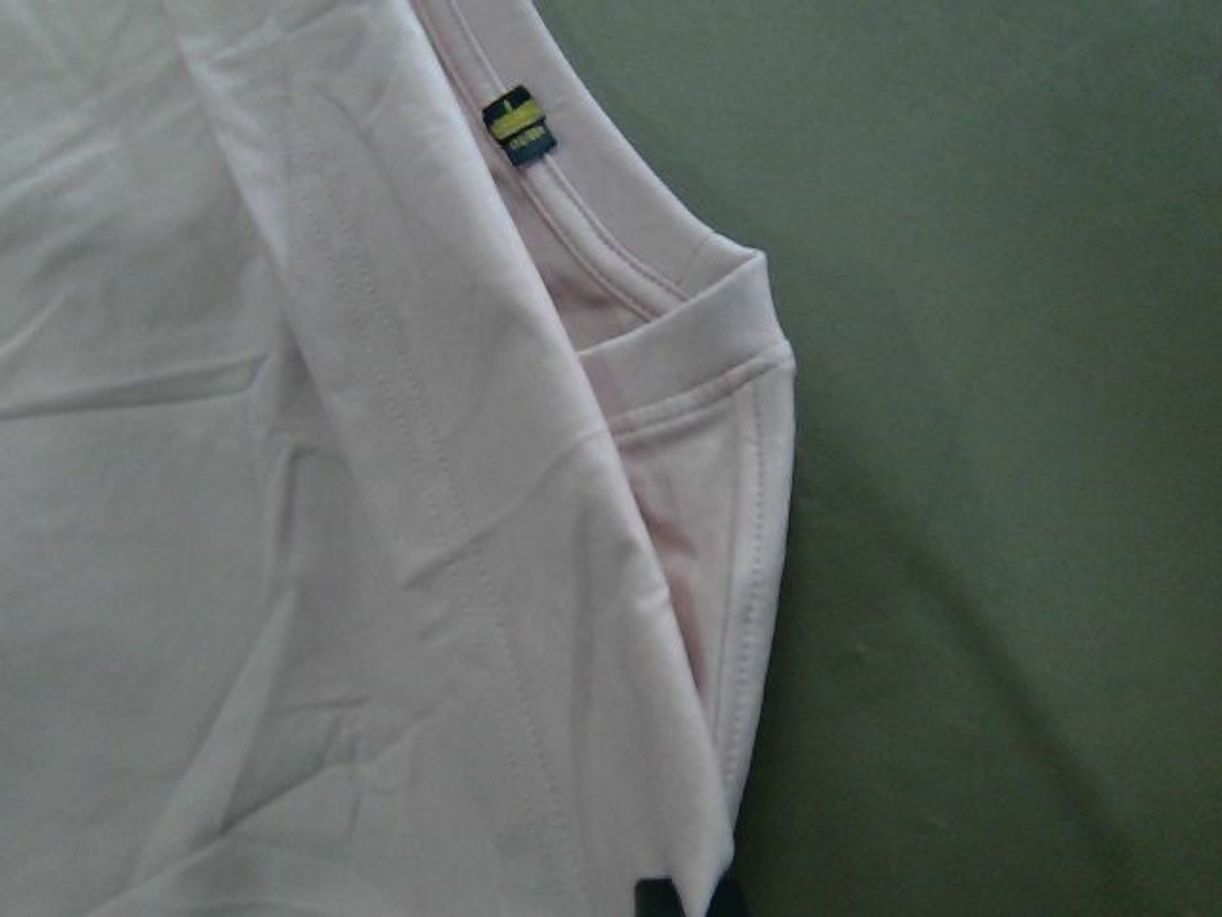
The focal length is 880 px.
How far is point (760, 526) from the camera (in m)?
0.180
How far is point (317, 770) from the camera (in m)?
0.196
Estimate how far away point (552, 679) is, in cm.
17.4
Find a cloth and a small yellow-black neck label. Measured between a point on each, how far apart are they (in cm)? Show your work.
Cloth: at (396, 428), depth ~ 19.2 cm
Small yellow-black neck label: at (516, 119), depth ~ 20.3 cm
Difference across the image ~ 7.6 cm
Depth difference = 20.3 - 19.2 = 1.1 cm
Total distance = sqrt(difference across the image**2 + depth difference**2) = sqrt(7.6**2 + 1.1**2) = 7.7 cm
